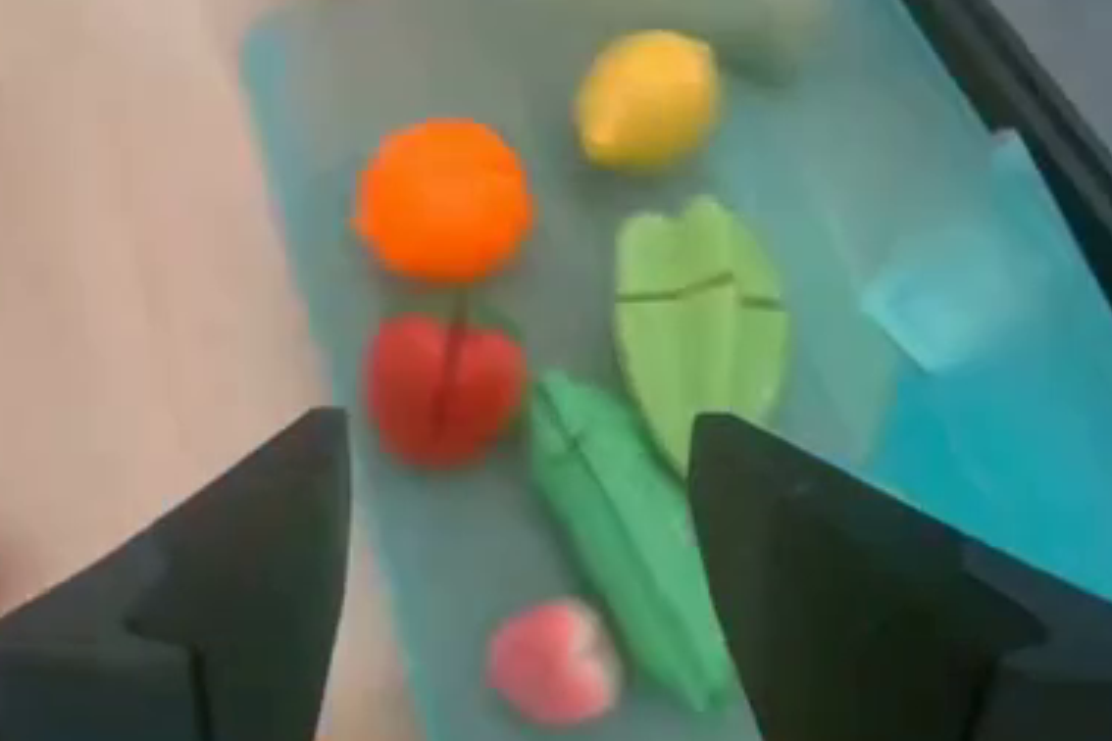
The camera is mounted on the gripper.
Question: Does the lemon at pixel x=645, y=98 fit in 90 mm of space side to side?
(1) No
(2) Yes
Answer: 2

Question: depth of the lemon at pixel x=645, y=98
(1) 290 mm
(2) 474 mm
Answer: 1

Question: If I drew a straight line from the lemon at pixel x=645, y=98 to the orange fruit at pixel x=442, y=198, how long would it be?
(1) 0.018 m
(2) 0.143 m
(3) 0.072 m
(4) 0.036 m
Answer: 3

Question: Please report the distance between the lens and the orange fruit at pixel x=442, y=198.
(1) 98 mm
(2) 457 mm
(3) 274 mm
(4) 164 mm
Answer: 3

